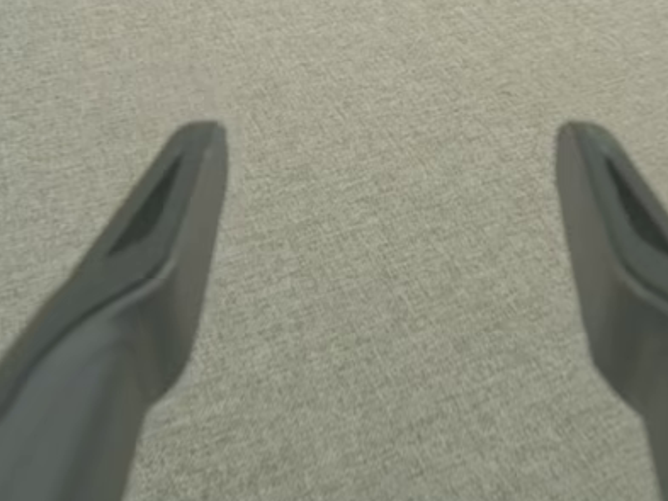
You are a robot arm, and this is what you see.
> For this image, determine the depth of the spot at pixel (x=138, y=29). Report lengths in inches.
11.9
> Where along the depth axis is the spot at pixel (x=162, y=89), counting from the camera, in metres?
0.277
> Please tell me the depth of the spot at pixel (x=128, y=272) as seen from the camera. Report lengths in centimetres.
8.1
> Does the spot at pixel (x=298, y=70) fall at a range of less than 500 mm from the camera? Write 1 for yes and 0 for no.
1
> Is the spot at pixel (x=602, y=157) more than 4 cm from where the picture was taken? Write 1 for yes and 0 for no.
1
